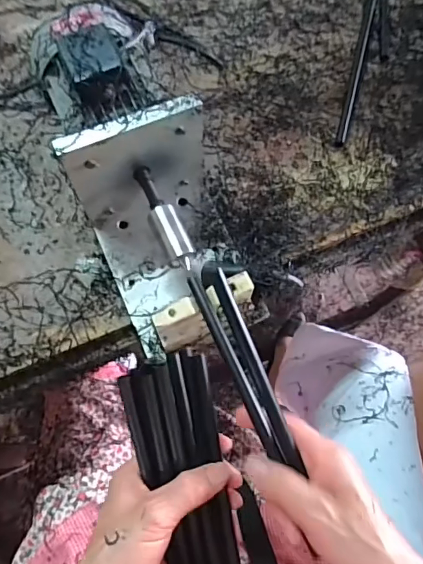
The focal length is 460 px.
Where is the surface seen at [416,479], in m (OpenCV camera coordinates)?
(0.226, 0.218, 0.503)

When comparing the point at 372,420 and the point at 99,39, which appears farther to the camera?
the point at 372,420

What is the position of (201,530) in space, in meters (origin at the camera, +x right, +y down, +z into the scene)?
(-0.007, 0.171, 0.315)

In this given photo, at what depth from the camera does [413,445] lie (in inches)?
21.09

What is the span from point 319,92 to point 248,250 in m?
0.210

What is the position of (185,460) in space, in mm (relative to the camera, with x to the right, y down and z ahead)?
(-18, 123, 315)

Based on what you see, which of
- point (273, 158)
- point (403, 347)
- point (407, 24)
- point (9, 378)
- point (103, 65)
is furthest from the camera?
point (403, 347)

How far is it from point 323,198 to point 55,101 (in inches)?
10.27

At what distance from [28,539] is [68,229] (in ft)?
1.054

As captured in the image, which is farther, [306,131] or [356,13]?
[356,13]

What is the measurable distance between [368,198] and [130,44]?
0.860 ft

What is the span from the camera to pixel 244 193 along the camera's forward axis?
0.459 metres

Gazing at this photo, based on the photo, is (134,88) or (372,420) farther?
(372,420)

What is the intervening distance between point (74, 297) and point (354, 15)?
45.5cm

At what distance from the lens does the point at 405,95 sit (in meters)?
0.507

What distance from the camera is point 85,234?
0.443m

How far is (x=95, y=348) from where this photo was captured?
1.361ft

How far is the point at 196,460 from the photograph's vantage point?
1.045 feet

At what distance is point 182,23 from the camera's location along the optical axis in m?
0.527

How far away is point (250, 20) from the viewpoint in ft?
1.759

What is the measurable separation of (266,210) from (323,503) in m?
0.270

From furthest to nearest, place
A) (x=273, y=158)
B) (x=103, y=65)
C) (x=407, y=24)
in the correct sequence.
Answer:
(x=407, y=24) → (x=273, y=158) → (x=103, y=65)

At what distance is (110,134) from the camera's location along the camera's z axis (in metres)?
0.334
